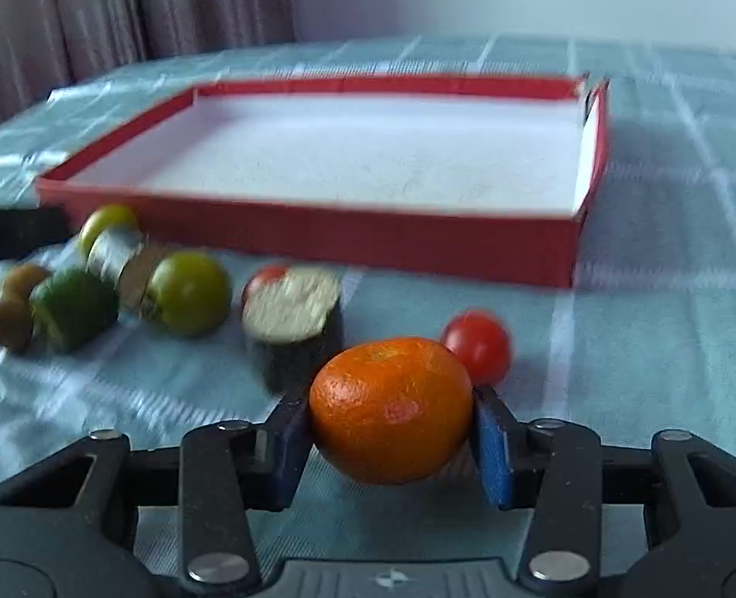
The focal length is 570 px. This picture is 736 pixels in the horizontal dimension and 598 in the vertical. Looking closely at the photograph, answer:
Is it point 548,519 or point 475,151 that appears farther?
point 475,151

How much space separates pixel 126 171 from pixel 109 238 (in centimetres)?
16.2

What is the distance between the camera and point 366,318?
232 mm

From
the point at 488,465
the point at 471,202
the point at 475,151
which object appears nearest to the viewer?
the point at 488,465

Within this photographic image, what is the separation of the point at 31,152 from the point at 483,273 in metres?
0.480

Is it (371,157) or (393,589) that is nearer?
(393,589)

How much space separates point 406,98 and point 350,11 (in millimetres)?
1026

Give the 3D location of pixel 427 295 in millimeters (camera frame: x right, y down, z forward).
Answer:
(24, -1, 237)

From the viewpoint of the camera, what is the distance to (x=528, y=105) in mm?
363

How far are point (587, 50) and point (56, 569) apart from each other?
24.95 inches

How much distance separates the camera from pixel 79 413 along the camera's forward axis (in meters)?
0.201

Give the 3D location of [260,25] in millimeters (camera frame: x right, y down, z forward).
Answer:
(-274, -681, 1328)

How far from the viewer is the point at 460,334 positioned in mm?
186

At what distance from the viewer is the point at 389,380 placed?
0.123 m

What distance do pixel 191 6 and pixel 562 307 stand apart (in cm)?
114.7

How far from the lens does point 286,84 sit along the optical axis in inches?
16.75

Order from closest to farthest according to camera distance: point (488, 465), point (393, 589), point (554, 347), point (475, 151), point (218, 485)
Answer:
1. point (393, 589)
2. point (218, 485)
3. point (488, 465)
4. point (554, 347)
5. point (475, 151)

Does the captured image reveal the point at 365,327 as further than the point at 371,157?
No

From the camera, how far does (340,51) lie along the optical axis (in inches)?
24.97

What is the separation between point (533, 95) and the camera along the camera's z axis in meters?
0.359

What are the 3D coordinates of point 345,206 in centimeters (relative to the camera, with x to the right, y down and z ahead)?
(-0.9, -3.8, 23.7)

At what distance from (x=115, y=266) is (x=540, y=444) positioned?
0.658 feet

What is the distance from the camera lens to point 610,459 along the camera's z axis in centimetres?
8.8
